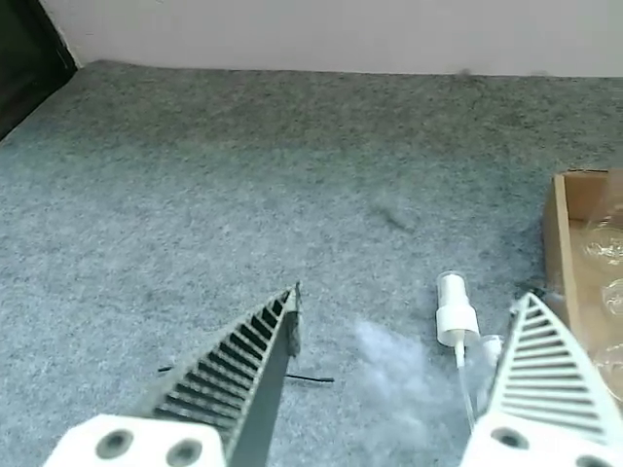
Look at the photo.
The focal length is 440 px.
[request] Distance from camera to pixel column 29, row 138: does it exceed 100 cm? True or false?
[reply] false
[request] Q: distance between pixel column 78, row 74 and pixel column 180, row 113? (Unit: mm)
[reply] 173 mm
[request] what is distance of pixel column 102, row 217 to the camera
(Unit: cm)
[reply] 36.5 cm
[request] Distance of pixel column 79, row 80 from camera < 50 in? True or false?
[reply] true
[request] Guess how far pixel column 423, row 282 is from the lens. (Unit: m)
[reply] 0.283 m
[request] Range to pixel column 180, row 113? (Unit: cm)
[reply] 44.0 cm
